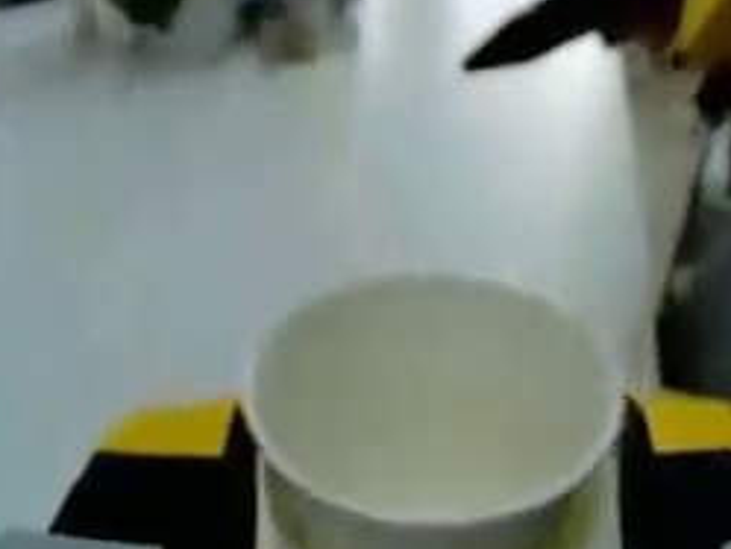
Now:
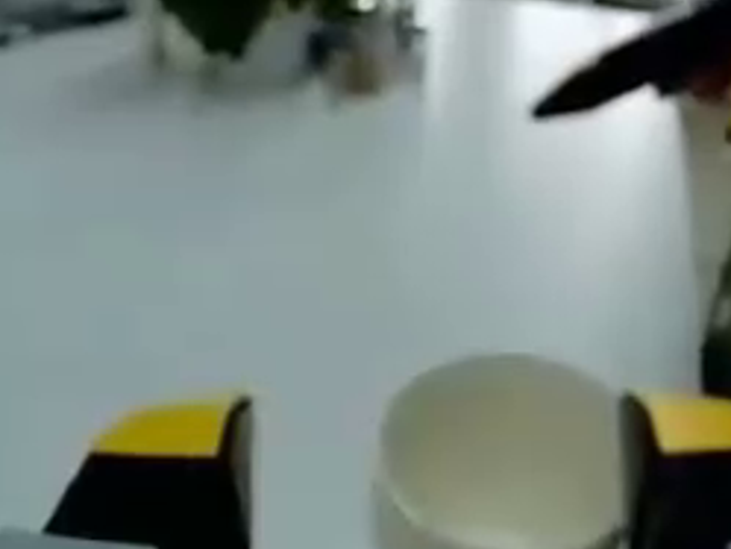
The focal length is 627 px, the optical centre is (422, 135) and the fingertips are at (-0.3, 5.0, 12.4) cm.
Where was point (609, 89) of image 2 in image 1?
[550, 37]
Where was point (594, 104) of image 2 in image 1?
[535, 54]
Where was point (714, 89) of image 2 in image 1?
[662, 36]
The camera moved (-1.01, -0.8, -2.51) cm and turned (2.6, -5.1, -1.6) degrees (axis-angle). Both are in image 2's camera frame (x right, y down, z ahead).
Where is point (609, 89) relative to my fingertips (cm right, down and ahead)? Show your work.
Same point in image 1: (550, 37)
Lens distortion: small
With the camera's turn undone = (550, 37) rotated by (-2.6, 5.1, 1.6) degrees = (611, 69)
Parallax in y = 69 - 89 = -20 px
Pixels from centre = 69 - 135 = -66 px
Depth = (focal length * move down - pixels from centre * move ahead) / parallax = (627 * (-0.8) - (-66) * (-2.51)) / (-20) = (-501.6 - 165.66) / (-20) = -667.26 / (-20) = 33.4 cm
Right of the camera: about 10.3 cm
Down from the camera: about -2.5 cm
Offset = (right, down, depth) - fingertips = (10.3, -2.5, 33.4) - (-0.3, 5.0, 12.4) = (10.6, -7.5, 21.0) cm
Between the fingers? no
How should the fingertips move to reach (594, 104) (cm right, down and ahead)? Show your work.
Same point in image 1: (535, 54)
Lens distortion: small
With the camera's turn undone = (535, 54) rotated by (-2.6, 5.1, 1.6) degrees = (595, 85)
Parallax in y = 85 - 104 = -19 px
Pixels from centre = 85 - 135 = -50 px
Depth = (focal length * move down - pixels from centre * move ahead) / parallax = (627 * (-0.8) - (-50) * (-2.51)) / (-19) = (-501.6 - 125.5) / (-19) = -627.1 / (-19) = 33.0 cm
Right of the camera: about 9.3 cm
Down from the camera: about -1.7 cm
Offset = (right, down, depth) - fingertips = (9.3, -1.7, 33.0) - (-0.3, 5.0, 12.4) = (9.6, -6.7, 20.6) cm
Between the fingers? no
